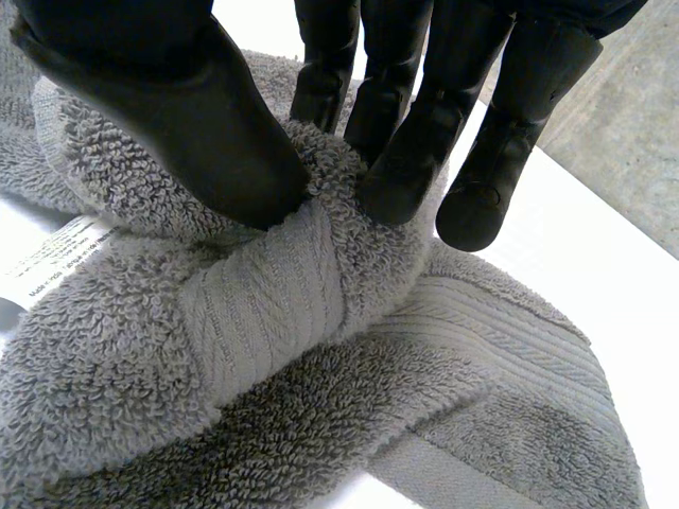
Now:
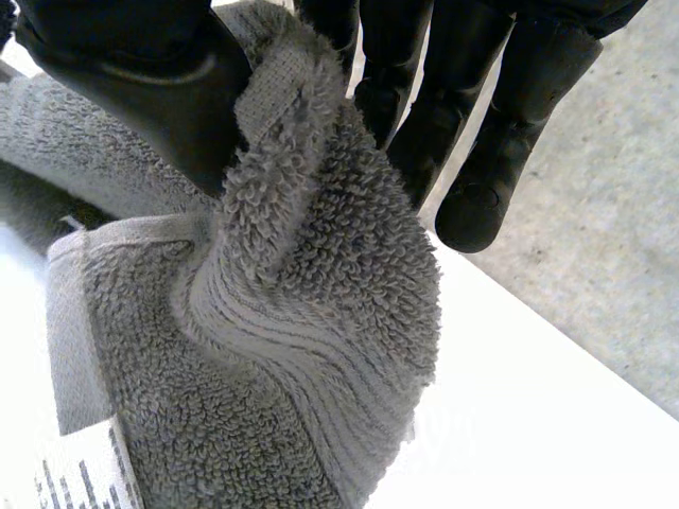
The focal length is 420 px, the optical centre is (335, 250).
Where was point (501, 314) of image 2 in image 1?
[647, 269]
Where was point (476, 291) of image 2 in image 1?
[619, 240]
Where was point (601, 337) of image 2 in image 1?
out of view
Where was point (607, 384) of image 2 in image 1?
out of view
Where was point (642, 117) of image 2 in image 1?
out of view
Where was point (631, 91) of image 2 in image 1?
out of view
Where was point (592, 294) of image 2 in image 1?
out of view
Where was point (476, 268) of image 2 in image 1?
[621, 216]
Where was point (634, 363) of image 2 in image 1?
out of view
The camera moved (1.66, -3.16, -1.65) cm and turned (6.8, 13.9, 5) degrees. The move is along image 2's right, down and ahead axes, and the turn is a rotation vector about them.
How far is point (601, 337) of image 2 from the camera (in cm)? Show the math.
Match in image 1: out of view, so can't triangulate
Depth by eye ≈ 59.6 cm
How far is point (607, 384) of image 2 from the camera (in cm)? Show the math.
Match in image 1: out of view, so can't triangulate
Depth by eye ≈ 56.2 cm
